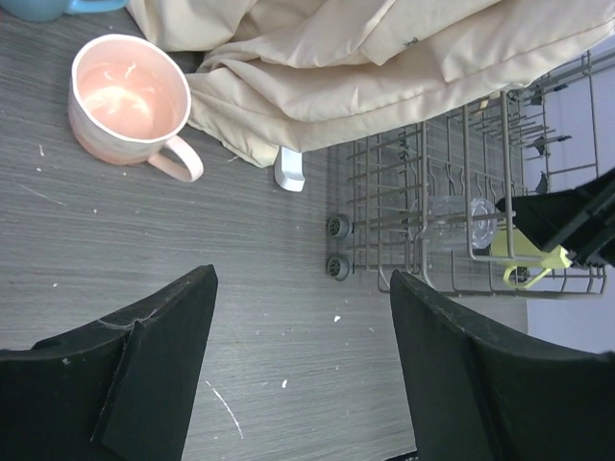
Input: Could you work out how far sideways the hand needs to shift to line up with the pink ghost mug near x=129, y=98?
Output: Should be 0.173m to the left.
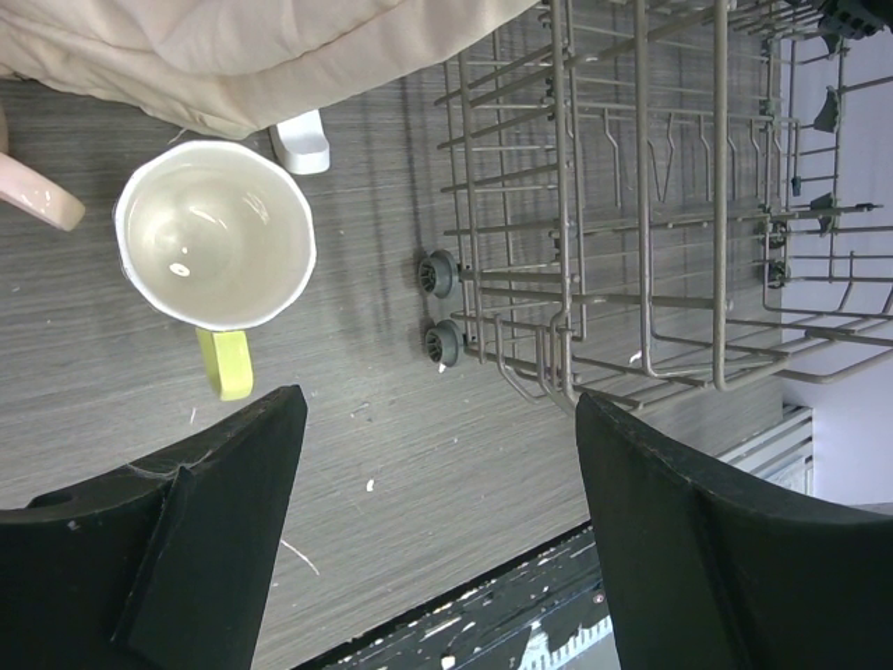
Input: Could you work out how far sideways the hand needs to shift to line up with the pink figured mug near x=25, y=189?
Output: Should be 0.174m to the left.
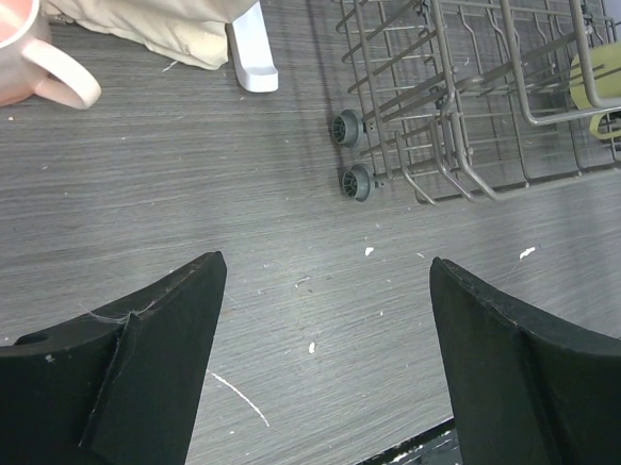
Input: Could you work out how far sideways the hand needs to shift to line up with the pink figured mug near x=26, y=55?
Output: Should be 0.169m to the left.
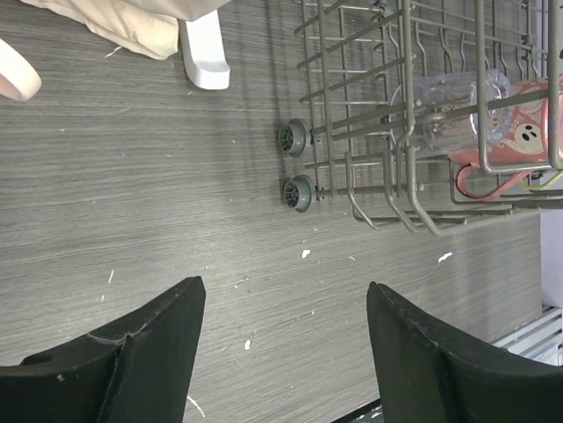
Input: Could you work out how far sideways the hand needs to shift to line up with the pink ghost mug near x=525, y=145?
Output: Should be 0.236m to the right.
